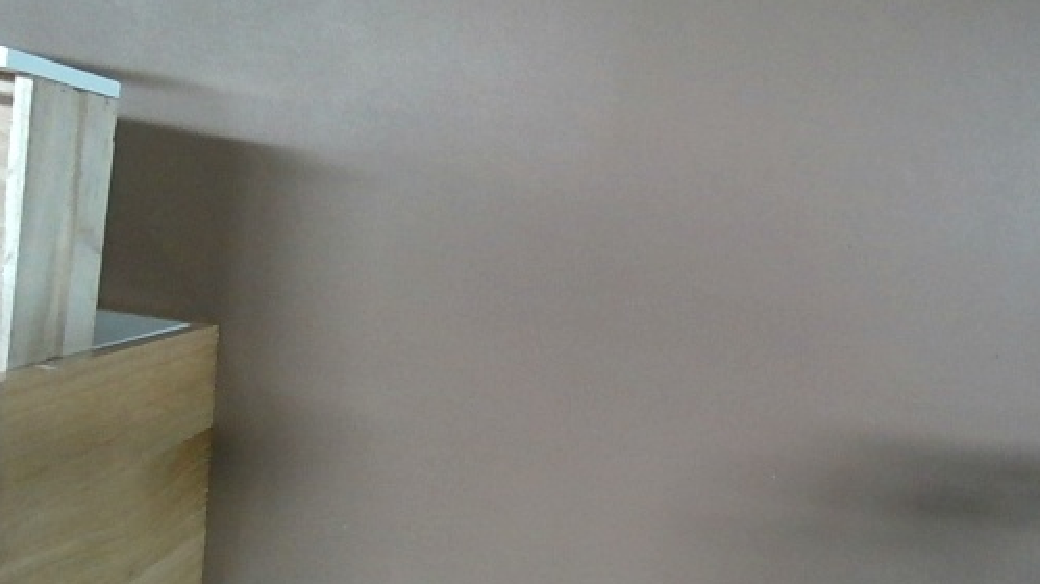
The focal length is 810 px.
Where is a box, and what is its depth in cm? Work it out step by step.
Pixel: (38, 119)
Opposite edges: (40, 59), (40, 359)
Size in the image = 359 − 59 = 300 px
Physical size ≈ 15.0 cm
Distance = focal length × physical size / size in the image = 810 × 15.0 / 300 = 40.5 cm
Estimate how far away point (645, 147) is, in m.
0.54
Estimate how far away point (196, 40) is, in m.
0.54
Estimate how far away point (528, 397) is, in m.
0.56
